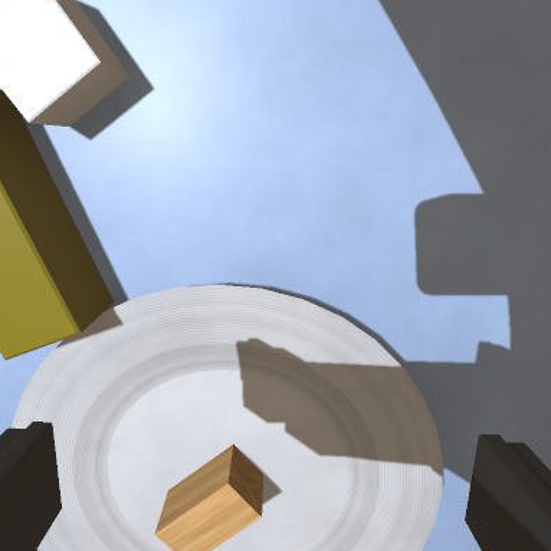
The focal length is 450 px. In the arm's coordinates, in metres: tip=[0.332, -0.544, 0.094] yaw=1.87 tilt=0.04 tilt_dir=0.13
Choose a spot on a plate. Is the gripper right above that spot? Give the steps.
Plate: at (258, 399)
Where the gripper would land: (269, 303)
Error right in the picture ≈ -0.005 m
Error up in the picture ≈ -0.064 m
Picture right, in the arm's axes = (cos(yaw), sin(yaw)) = (cos(1.87), sin(1.87)) = (-0.295, 0.956)
Picture up, in the arm's axes = (-sin(yaw), cos(yaw)) = (-0.956, -0.295)
Move = error right × picture right + error up × picture up = -0.005 × (-0.295, 0.956) + (-0.064) × (-0.956, -0.295) = (0.063, 0.014) m
Target = tip + move = (0.332, -0.544) + (0.063, 0.014) = (0.395, -0.530) m
Length of the move = √(0.063² + 0.014²) = 0.065 m
Lined up (within 0.02 m)? 0.065 ≥ 0.02, so no
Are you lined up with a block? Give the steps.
Block: at (212, 505)
Where the gripper would land: (269, 303)
Error right in the picture ≈ -0.029 m
Error up in the picture ≈ -0.111 m
Picture right, in the arm's axes = (cos(yaw), sin(yaw)) = (cos(1.87), sin(1.87)) = (-0.295, 0.956)
Picture up, in the arm's axes = (-sin(yaw), cos(yaw)) = (-0.956, -0.295)
Move = error right × picture right + error up × picture up = -0.029 × (-0.295, 0.956) + (-0.111) × (-0.956, -0.295) = (0.115, 0.005) m
Target = tip + move = (0.332, -0.544) + (0.115, 0.005) = (0.447, -0.539) m
Length of the move = √(0.115² + 0.005²) = 0.115 m
Lined up (within 0.02 m)? 0.115 ≥ 0.02, so no
